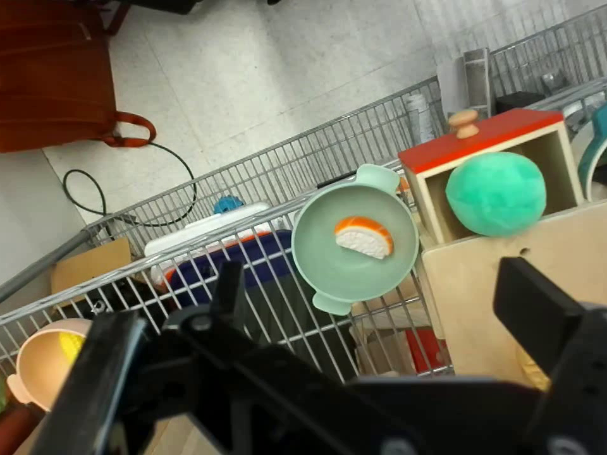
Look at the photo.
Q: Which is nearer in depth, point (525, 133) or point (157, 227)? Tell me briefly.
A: Point (525, 133), by the look of it.
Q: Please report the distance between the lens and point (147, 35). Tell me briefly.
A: About 111 centimetres.
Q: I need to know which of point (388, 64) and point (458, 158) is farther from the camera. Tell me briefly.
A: Point (388, 64).
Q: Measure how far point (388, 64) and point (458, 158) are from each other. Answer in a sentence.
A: The distance is about 80 centimetres.
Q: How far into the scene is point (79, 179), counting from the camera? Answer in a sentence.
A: Point (79, 179) sits about 122 centimetres away.
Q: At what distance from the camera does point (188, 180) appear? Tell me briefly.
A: Around 121 centimetres.
